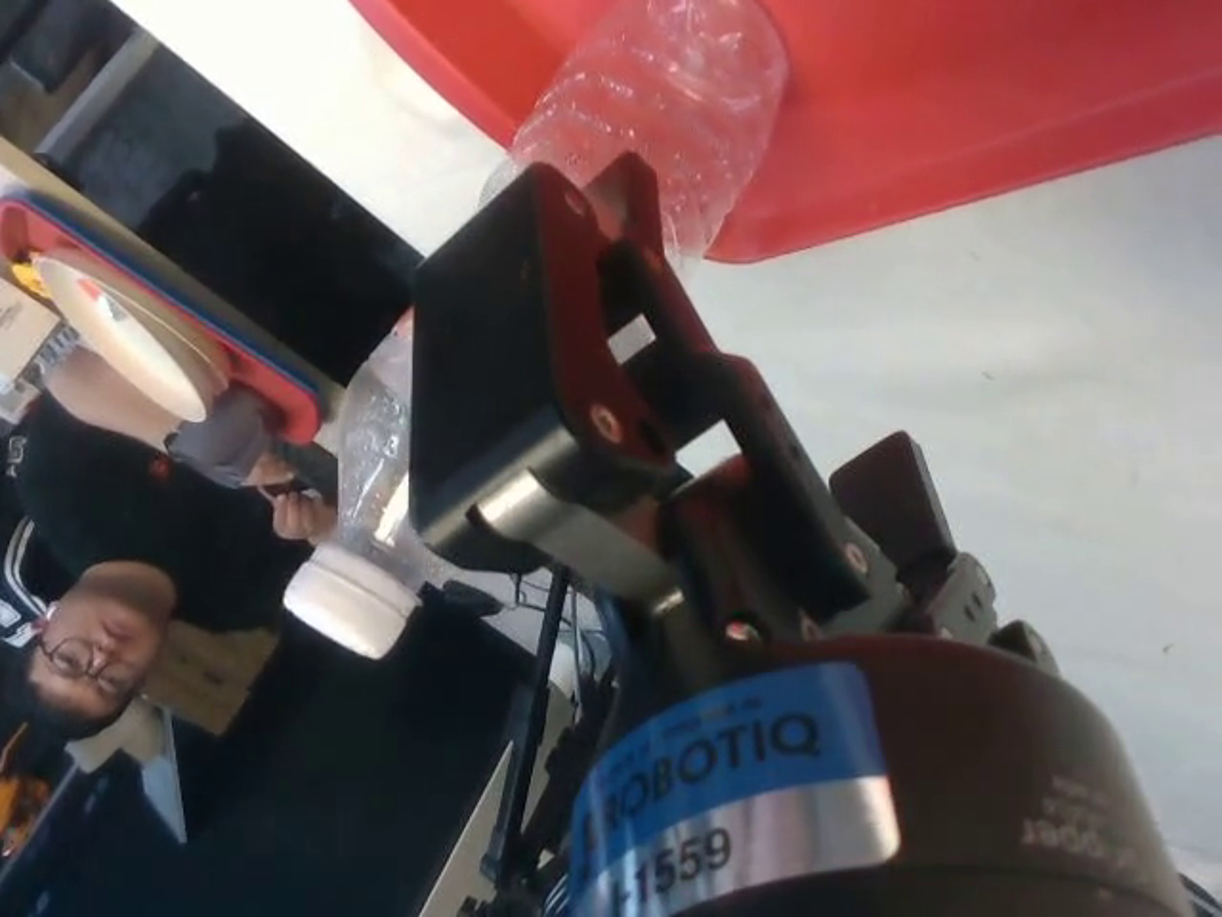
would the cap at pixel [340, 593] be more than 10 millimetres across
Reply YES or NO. YES
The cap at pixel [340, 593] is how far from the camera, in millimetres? Maybe 299 millimetres.
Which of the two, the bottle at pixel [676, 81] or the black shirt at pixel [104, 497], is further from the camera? The farther one is the black shirt.
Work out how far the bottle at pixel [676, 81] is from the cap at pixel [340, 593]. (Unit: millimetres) It comes to 172 millimetres.
